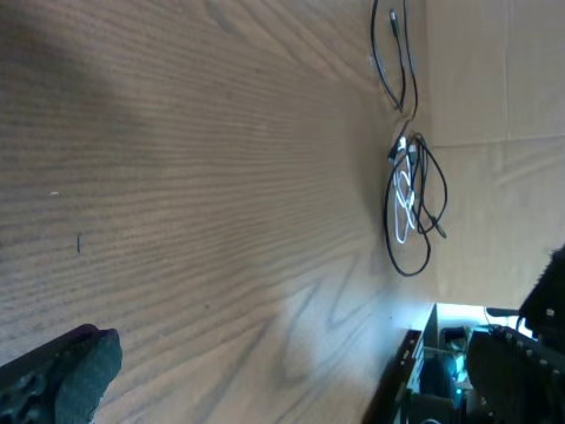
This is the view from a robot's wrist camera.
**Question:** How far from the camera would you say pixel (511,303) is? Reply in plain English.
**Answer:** 898 millimeters or so.

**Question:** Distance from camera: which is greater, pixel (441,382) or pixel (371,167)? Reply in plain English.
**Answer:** Pixel (441,382), by depth.

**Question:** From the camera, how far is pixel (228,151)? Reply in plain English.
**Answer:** It's 222 millimeters away.

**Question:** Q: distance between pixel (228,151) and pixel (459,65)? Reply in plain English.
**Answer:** About 849 millimeters apart.

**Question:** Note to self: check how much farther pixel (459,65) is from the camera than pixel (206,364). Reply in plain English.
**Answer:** Estimated 674 millimeters.

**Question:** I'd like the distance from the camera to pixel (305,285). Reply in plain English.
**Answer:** Maybe 306 millimeters.

